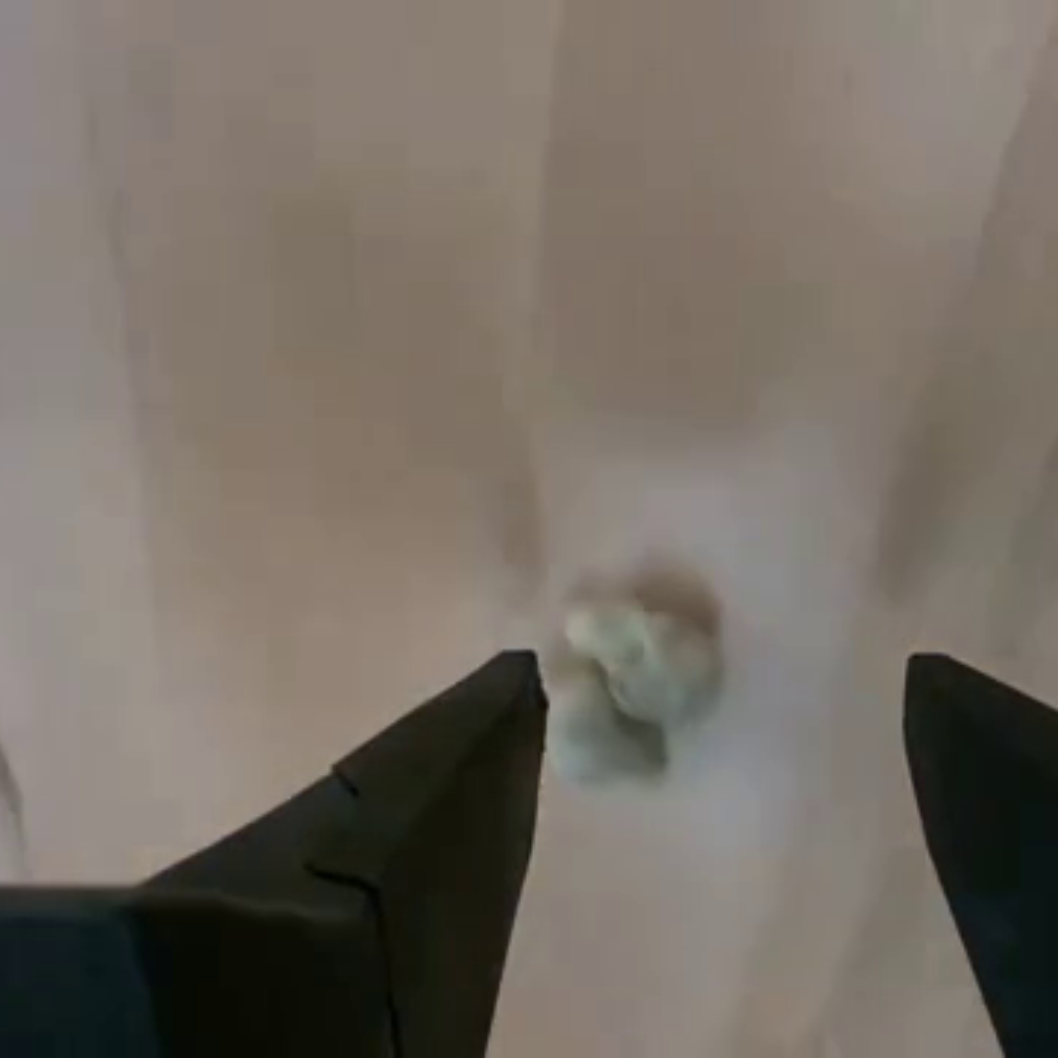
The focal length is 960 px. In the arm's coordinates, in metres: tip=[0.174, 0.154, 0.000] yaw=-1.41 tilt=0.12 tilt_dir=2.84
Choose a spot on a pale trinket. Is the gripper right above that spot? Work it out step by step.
Pale trinket: pixel (642, 659)
Spot straight below the gripper: (735, 642)
Offset right in the image ≈ -0.011 m
Offset up in the image ≈ -0.002 m
Image right, in the arm's axes = (cos(yaw), sin(yaw)) = (cos(-1.41), sin(-1.41)) = (0.160, -0.987)
Image up, in the arm's axes = (-sin(yaw), cos(yaw)) = (0.987, 0.160)
Move = offset right * image right + offset up * image up = -0.011 * (0.160, -0.987) + (-0.002) * (0.987, 0.160) = (-0.004, 0.011) m
New position = tip + move = (0.174, 0.154) + (-0.004, 0.011) = (0.170, 0.165) m
Length of the move = sqrt((-0.004)^2 + 0.011^2) = 0.012 m
Lined up (within 0.02 m)? 0.012 < 0.02, so yes
